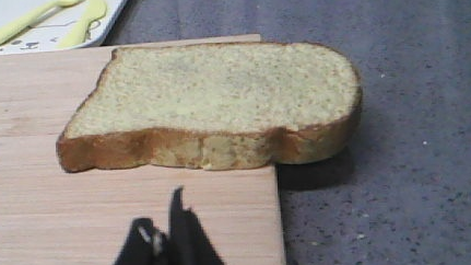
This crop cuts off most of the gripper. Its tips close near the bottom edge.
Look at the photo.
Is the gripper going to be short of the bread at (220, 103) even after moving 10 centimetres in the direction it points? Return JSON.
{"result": true}
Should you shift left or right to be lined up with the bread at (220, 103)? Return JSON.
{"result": "right"}
